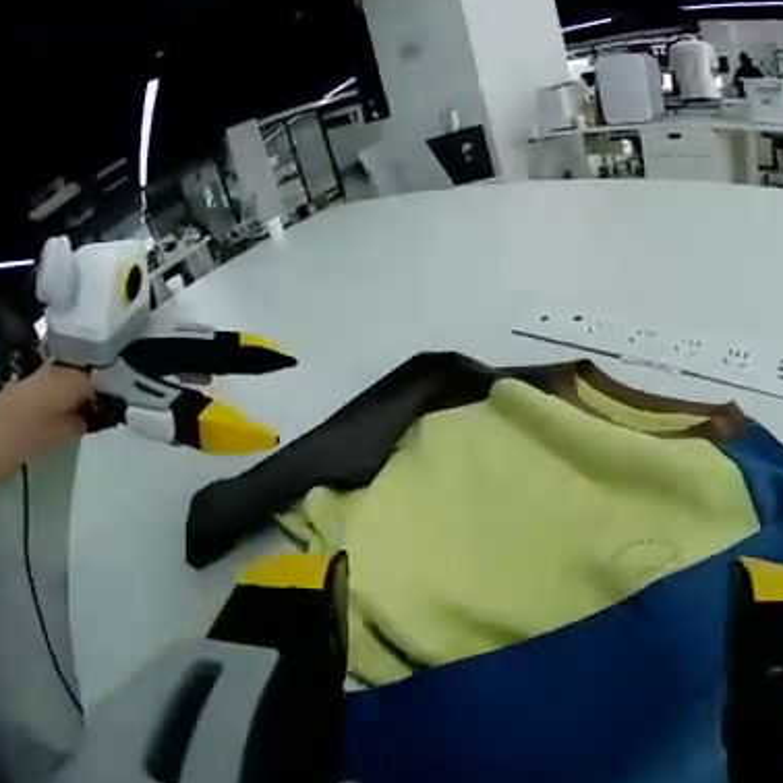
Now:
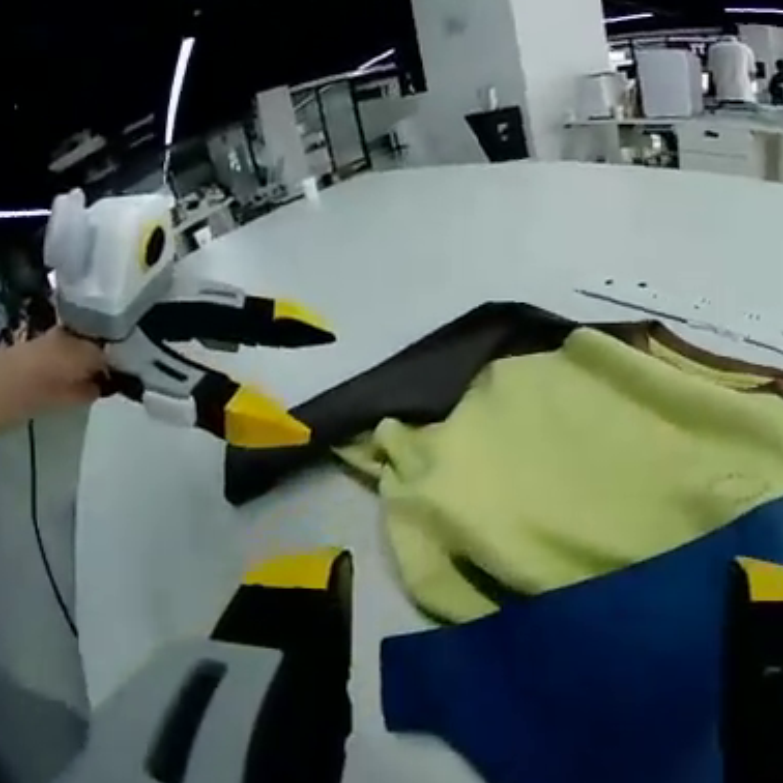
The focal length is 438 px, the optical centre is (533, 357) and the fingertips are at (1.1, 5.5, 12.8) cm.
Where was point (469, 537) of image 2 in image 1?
[378, 612]
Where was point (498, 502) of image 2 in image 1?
[410, 575]
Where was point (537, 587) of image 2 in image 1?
[442, 659]
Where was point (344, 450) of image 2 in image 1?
[284, 516]
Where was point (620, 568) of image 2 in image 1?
[522, 640]
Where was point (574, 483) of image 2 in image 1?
[489, 549]
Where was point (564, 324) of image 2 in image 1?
[488, 374]
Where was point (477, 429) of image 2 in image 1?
[400, 494]
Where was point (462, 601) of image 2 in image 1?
[381, 668]
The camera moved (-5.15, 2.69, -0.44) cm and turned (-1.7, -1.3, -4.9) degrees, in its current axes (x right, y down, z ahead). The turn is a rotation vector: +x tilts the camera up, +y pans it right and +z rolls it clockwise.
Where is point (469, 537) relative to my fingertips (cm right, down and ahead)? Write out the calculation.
In image 1: (378, 612)
Lens distortion: too large to triangulate
Estimated depth ≈ 17.9 cm
Right of the camera ≈ -2.8 cm
Down from the camera ≈ 7.9 cm
From the fingertips = (right, down, depth) - fingertips = (-2.8, 7.9, 17.9) - (1.1, 5.5, 12.8) = (-3.9, 2.4, 5.1) cm
Would closing now pinch that exact spot? no
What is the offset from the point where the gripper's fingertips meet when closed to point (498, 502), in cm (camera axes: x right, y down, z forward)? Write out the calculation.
In image 1: (410, 575)
Lens distortion: too large to triangulate
Estimated depth ≈ 20.3 cm
Right of the camera ≈ -1.7 cm
Down from the camera ≈ 7.0 cm
From the fingertips = (right, down, depth) - fingertips = (-1.7, 7.0, 20.3) - (1.1, 5.5, 12.8) = (-2.8, 1.5, 7.5) cm
Would closing now pinch that exact spot? no
